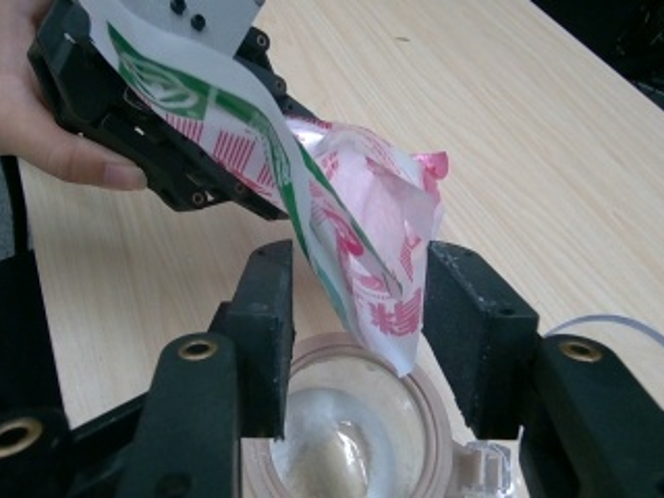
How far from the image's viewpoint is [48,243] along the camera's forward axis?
0.292m

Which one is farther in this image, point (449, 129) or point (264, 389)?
point (449, 129)

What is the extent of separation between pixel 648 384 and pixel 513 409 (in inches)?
11.50

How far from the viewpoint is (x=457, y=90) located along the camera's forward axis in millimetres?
446

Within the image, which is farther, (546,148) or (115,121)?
(546,148)

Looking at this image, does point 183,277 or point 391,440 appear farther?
point 183,277

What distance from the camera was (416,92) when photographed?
0.435m

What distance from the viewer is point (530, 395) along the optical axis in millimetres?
73

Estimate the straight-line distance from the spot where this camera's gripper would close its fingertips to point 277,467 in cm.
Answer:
10.3

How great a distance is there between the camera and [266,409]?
76 millimetres

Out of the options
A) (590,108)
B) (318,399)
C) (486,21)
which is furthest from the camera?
(486,21)

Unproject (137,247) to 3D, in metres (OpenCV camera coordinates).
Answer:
(-0.131, -0.001, 0.300)

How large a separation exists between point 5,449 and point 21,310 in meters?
0.343

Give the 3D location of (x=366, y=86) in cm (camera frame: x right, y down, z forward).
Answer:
(3.2, -15.5, 43.0)

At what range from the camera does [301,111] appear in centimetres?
22.6

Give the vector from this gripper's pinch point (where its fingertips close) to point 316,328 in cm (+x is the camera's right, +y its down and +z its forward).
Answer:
(-1.6, 4.4, 17.4)

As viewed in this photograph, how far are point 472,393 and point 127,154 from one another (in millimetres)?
161

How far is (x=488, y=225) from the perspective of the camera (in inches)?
14.00

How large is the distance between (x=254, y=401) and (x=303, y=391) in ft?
0.374

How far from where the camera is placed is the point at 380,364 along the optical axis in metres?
0.185

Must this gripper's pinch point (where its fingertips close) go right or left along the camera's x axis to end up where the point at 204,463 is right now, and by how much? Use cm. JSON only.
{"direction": "left", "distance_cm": 2.0}

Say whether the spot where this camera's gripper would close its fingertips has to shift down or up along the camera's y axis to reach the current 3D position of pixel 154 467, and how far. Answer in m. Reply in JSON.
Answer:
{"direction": "down", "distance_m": 0.017}

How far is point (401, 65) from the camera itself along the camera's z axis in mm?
456

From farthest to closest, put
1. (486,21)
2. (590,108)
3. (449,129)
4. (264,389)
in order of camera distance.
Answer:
(486,21) > (590,108) > (449,129) > (264,389)

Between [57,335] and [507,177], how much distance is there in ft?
1.167

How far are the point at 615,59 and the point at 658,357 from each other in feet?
5.070

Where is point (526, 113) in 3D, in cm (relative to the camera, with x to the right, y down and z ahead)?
(18.9, -13.3, 44.4)
